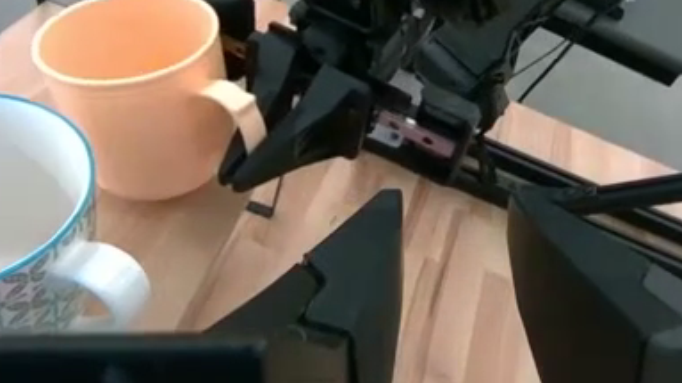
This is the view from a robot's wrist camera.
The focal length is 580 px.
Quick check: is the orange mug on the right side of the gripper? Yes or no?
no
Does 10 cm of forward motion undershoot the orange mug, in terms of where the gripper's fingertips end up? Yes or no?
yes
